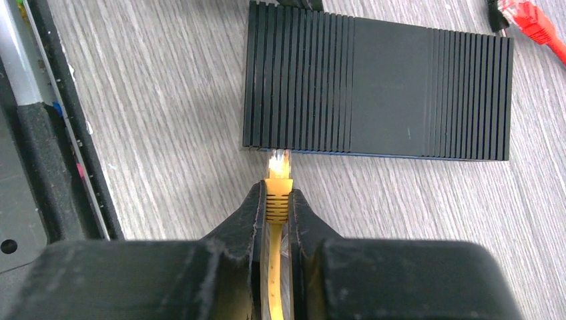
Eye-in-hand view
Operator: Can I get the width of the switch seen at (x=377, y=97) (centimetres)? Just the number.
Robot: 6.4
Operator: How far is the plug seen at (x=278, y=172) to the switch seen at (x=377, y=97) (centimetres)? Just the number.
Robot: 5.8
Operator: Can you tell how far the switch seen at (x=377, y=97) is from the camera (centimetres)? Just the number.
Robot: 13.6
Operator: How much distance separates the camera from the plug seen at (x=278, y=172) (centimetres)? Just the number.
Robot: 13.3
